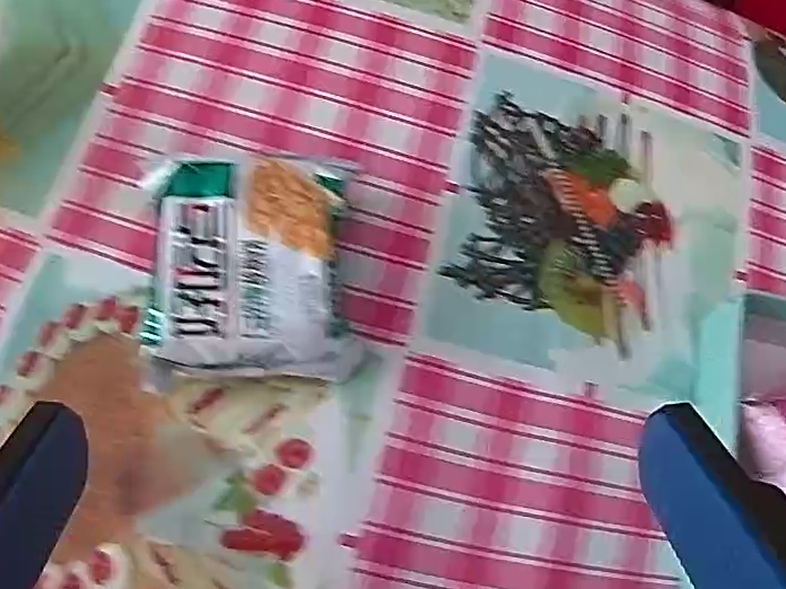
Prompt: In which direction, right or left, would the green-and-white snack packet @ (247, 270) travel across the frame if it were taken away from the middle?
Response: left

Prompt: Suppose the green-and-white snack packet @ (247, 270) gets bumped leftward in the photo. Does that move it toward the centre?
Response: no

